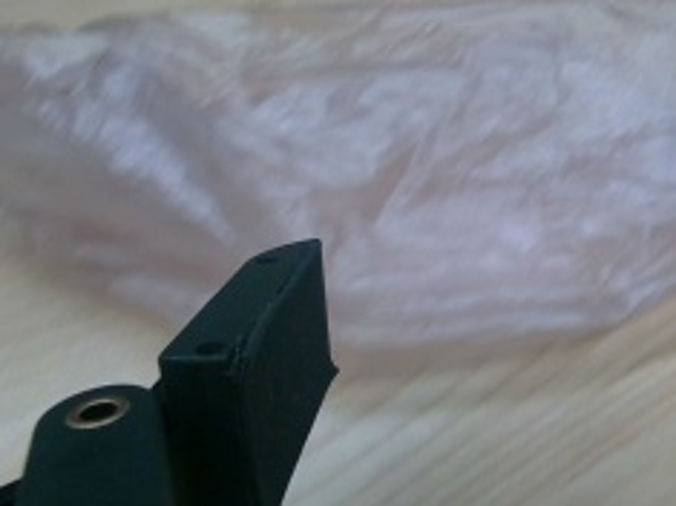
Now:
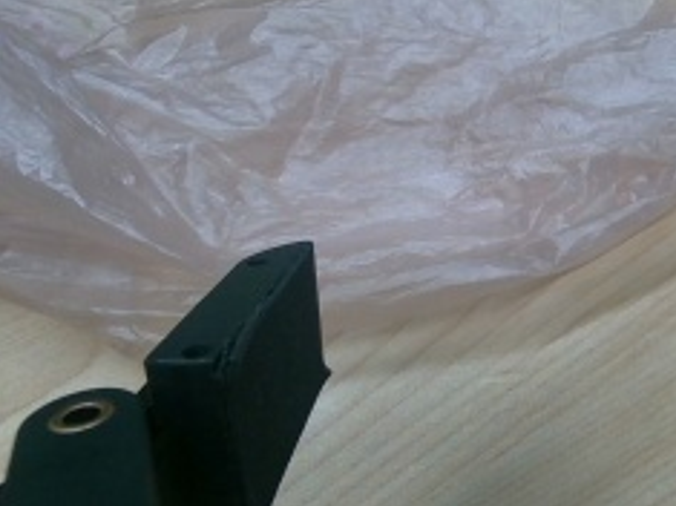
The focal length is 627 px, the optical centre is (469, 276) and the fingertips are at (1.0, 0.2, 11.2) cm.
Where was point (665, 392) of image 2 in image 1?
out of view
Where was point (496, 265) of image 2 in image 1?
[568, 313]
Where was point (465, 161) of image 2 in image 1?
[539, 220]
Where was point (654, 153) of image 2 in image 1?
out of view
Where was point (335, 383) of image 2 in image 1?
[425, 410]
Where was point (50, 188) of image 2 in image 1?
[184, 218]
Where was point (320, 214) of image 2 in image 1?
[413, 259]
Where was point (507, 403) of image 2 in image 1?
[578, 433]
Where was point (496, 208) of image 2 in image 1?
[567, 263]
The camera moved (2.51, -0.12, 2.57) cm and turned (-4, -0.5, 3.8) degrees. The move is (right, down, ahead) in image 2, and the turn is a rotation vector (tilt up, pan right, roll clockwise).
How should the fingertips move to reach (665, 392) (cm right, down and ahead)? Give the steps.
In image 1: out of view, so can't triangulate
Estimated depth ≈ 14.8 cm
Right of the camera = (x − centre x) × depth / focal length = (665 − 469) × 14.8 / 627 = 4.6 cm
Down from the camera = (y − centre y) × depth / focal length = (392 − 276) × 14.8 / 627 = 2.7 cm
Offset = (right, down, depth) − fingertips = (4.6, 2.7, 14.8) − (1.0, 0.2, 11.2) = (3.6, 2.5, 3.6) cm
If I closed now, would that point be between the fingertips? no
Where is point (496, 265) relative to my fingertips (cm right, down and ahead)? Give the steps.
In image 1: (568, 313)
Lens distortion: small
With the camera's turn undone = (568, 313) rotated by (4, 0.5, -3.8) degrees = (574, 262)
Parallax in x = 574 − 496 = 78 px
Pixels from centre = 574 − 469 = 105 px
Depth = (focal length × move right − pixels from centre × move ahead) / parallax = (627 × 2.51 − 105 × 2.57) / 78 = (1573.77 − 269.85) / 78 = 1303.92 / 78 = 16.7 cm
Right of the camera = (x − centre x) × depth / focal length = (496 − 469) × 16.7 / 627 = 0.7 cm
Down from the camera = (y − centre y) × depth / focal length = (265 − 276) × 16.7 / 627 = -0.3 cm
Offset = (right, down, depth) − fingertips = (0.7, -0.3, 16.7) − (1.0, 0.2, 11.2) = (-0.3, -0.5, 5.5) cm
If I closed now, would that point be between the fingertips? no
